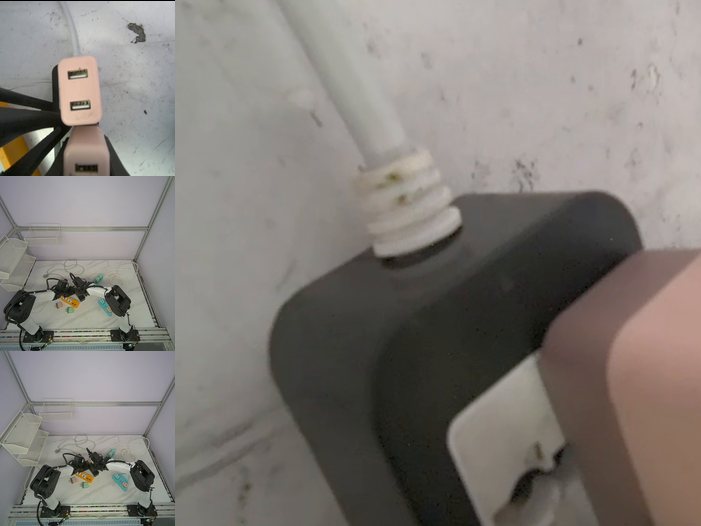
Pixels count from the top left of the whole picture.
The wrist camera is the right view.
(1) At what distance from the camera does the spot at pixel (x=482, y=501) appear (cm)? Digits only.
Solution: 7.9
(2) Estimate depth: the spot at pixel (x=396, y=55). Answer in cm. Digits only.
Solution: 10.5
(3) What is the Euclidean distance between the spot at pixel (x=482, y=501) and the spot at pixel (x=302, y=77) (cm)? Digits only.
Solution: 6.2
(4) Guess how far the spot at pixel (x=304, y=292) is from the lens. Answer in cm. Digits only.
Solution: 9.5
